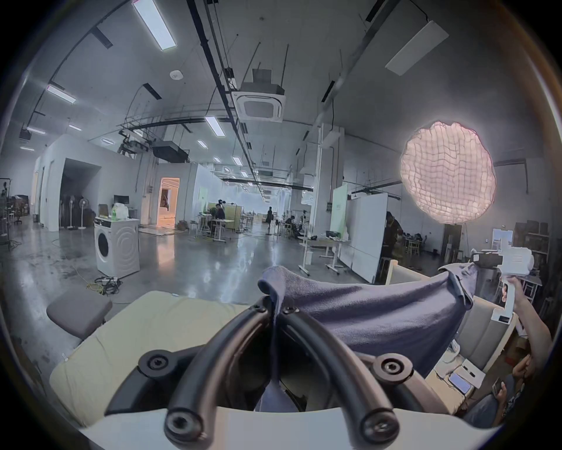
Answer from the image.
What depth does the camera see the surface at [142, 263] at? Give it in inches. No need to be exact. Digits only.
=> 95
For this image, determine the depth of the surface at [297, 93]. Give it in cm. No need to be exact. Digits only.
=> 425
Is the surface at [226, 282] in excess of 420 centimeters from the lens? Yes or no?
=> no
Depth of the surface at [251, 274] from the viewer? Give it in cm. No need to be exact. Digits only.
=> 301
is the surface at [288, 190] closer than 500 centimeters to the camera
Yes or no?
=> no
